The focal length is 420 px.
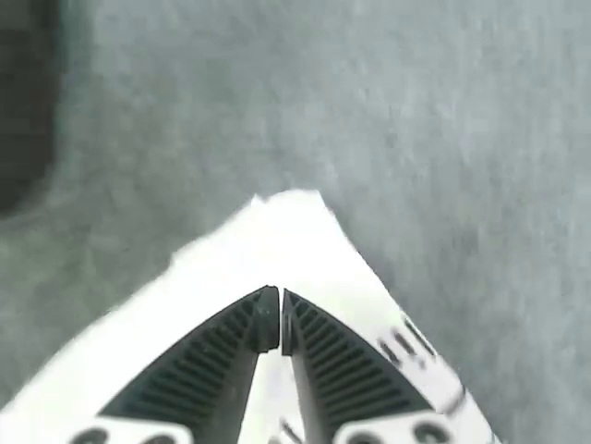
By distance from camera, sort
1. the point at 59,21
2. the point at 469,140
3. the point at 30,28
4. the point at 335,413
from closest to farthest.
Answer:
1. the point at 335,413
2. the point at 30,28
3. the point at 59,21
4. the point at 469,140

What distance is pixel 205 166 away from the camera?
0.161 meters

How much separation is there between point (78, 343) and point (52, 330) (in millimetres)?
10

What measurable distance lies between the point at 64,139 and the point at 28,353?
0.079 metres

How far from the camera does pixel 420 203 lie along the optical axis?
181 millimetres

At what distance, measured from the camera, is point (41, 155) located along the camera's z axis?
140mm

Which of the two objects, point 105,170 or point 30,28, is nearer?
point 30,28

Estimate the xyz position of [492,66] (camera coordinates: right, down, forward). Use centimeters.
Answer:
(8.4, -7.0, 18.7)

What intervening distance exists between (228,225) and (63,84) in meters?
0.077

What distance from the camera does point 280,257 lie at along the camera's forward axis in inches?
6.19

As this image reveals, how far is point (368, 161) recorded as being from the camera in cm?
17.5

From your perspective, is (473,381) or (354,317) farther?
(473,381)

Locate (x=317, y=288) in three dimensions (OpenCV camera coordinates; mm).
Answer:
(5, 25, 157)

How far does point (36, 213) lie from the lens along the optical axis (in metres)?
0.149

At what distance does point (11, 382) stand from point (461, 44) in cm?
22.4

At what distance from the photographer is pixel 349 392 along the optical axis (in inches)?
3.42

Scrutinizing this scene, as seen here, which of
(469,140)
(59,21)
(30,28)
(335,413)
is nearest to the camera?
(335,413)

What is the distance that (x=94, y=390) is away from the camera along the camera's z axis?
14.5 centimetres

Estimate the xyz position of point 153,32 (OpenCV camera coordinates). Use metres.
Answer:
(-0.056, -0.071, 0.156)

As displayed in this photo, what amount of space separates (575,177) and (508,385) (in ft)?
0.335

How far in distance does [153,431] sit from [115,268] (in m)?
0.096

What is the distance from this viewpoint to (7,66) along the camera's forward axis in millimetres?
126

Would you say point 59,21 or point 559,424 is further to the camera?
point 559,424
